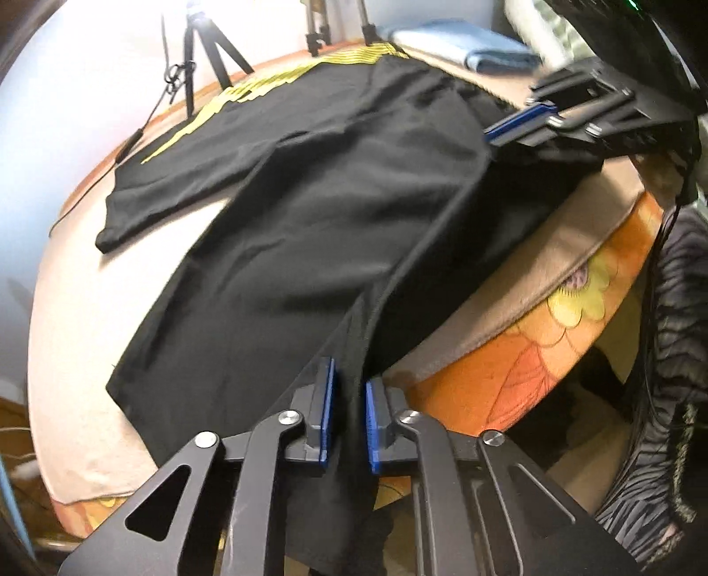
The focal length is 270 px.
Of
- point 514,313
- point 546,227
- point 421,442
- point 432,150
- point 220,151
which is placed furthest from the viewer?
point 220,151

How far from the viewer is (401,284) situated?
4.67 inches

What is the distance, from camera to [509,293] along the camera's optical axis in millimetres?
135

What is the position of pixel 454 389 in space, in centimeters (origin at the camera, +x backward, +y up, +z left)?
(-12.0, -4.7, -5.3)

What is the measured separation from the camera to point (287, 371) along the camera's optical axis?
0.128m

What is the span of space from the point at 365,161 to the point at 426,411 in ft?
0.549

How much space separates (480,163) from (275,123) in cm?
19.5

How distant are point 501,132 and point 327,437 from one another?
0.181m

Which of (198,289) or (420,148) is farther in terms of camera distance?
(420,148)

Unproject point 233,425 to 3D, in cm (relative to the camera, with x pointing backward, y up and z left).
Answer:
(-11.8, -6.7, 5.8)

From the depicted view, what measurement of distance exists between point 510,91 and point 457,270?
349 mm

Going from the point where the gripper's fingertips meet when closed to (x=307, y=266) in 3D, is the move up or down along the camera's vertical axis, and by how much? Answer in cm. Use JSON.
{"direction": "up", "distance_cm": 5.0}

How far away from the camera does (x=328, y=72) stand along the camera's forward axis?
0.278m

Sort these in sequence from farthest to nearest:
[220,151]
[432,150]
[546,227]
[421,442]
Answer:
[220,151] > [432,150] > [546,227] > [421,442]

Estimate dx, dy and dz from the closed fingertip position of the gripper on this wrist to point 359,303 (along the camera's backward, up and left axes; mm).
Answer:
(-6, 30, -6)

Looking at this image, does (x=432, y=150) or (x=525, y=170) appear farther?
(x=432, y=150)

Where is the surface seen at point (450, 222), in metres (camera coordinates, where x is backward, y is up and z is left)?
(-0.129, 0.037, -0.053)

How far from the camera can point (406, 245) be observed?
0.491 feet

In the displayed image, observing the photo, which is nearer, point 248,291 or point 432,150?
point 248,291

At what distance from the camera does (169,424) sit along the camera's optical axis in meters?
0.118

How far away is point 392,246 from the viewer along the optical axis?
15.0 centimetres

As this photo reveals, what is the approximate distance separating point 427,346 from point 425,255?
0.045 metres

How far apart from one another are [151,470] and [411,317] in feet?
0.618

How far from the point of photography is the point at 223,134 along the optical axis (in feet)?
0.764

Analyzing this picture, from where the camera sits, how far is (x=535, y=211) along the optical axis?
0.149 metres

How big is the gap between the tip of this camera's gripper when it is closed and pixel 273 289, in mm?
57

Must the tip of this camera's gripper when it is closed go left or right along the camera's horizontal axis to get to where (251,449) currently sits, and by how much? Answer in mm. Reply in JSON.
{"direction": "left", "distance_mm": 25}
